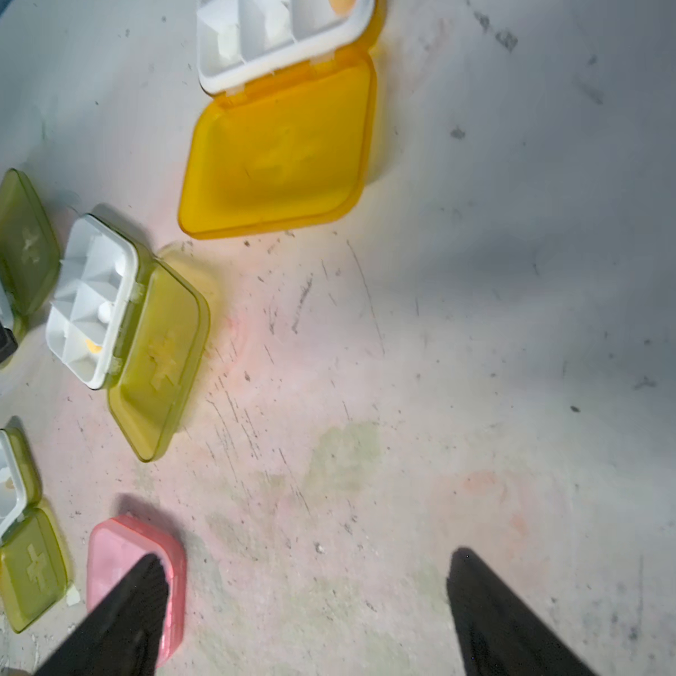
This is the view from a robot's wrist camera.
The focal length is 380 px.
how far till the fingertips are even with the yellow-green lid at column 23, row 243
Don't use digits. -> Twenty-five centimetres
With depth held fixed, what translation aligns the gripper with the yellow-green lid at column 23, row 243? Don't use digits. -> Twenty-two centimetres left; two centimetres up
